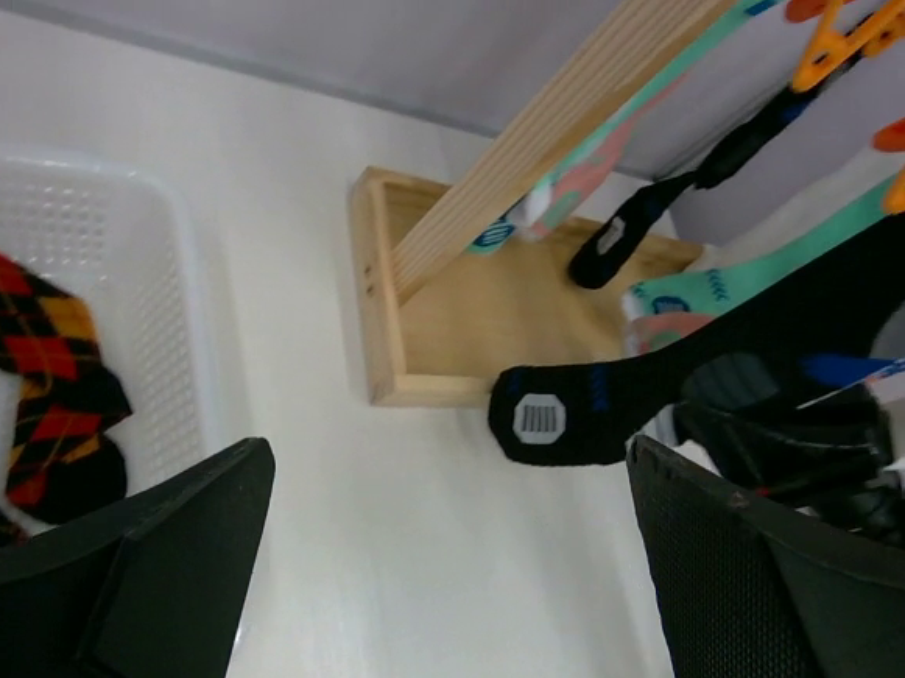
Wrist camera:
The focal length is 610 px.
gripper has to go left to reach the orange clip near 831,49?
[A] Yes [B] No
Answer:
[B]
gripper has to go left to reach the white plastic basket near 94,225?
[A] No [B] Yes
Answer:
[B]
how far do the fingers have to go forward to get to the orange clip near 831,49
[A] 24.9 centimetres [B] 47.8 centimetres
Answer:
[A]
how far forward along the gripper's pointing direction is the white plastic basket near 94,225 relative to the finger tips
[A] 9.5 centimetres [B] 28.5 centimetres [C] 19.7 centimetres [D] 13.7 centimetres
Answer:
[B]
